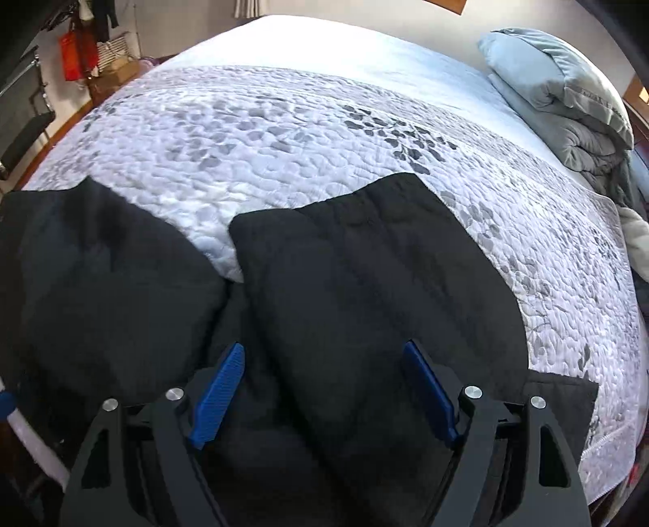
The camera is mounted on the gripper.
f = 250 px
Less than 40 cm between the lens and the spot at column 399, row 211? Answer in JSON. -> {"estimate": true}
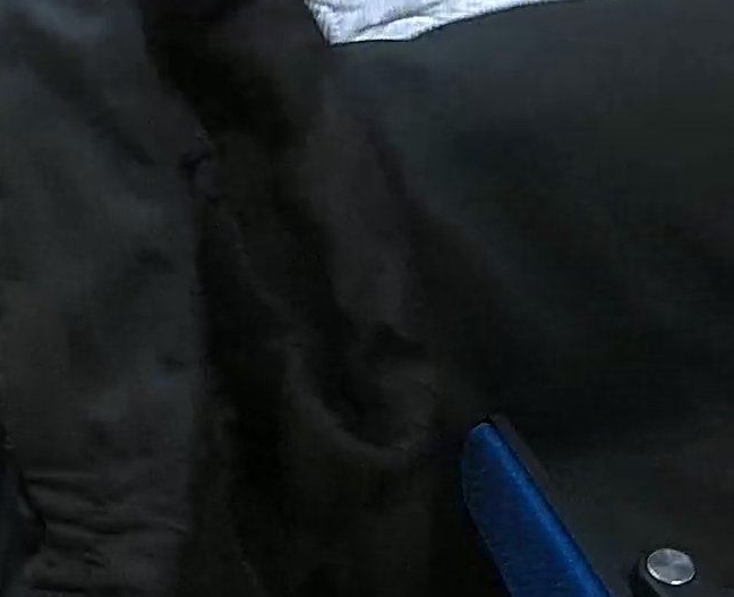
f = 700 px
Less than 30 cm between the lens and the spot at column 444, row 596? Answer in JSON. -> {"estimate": true}
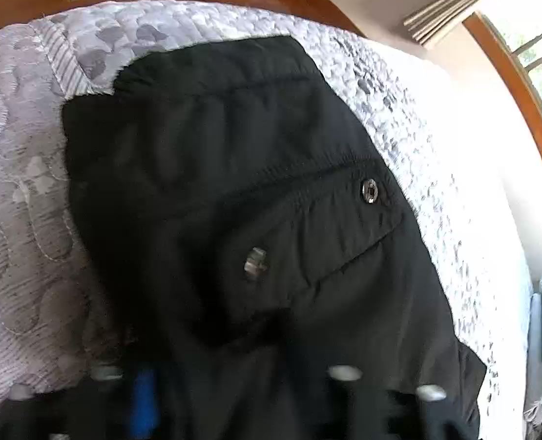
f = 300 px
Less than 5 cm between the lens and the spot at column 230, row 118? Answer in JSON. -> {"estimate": false}
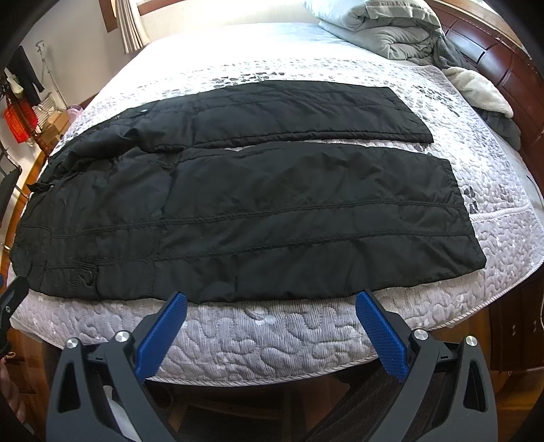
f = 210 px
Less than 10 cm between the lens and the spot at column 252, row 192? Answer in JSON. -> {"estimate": false}
